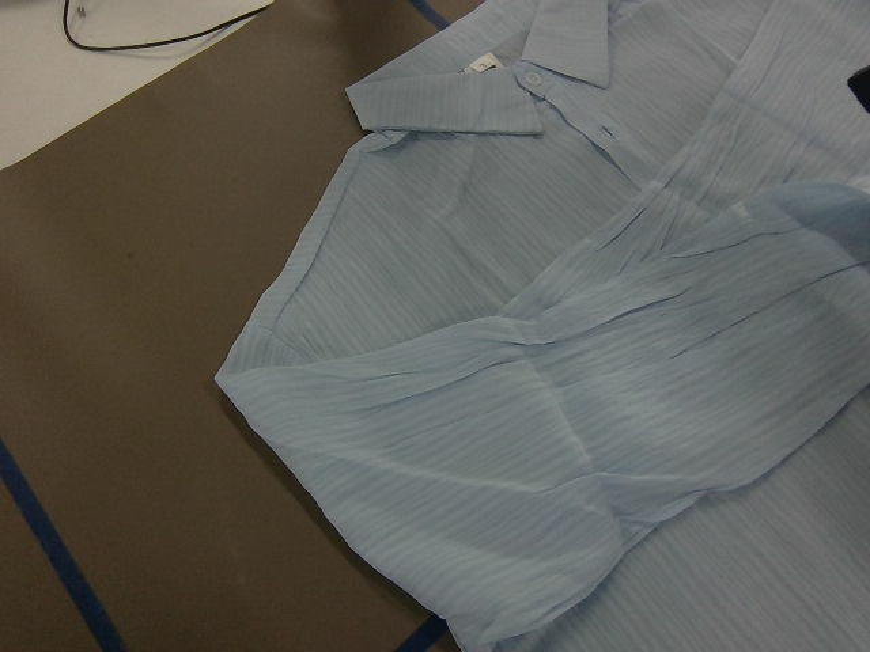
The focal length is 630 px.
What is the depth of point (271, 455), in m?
0.344
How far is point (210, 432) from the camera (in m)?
0.349
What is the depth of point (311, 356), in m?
0.366
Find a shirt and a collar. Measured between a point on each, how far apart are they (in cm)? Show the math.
Shirt: at (514, 196), depth ~ 41.0 cm
Collar: at (418, 94), depth ~ 44.4 cm
Gap across the image ~ 10.1 cm
Depth gap = 44.4 - 41.0 = 3.4 cm
Total distance = sqrt(gap across the image**2 + depth gap**2) = sqrt(10.1**2 + 3.4**2) = 10.7 cm
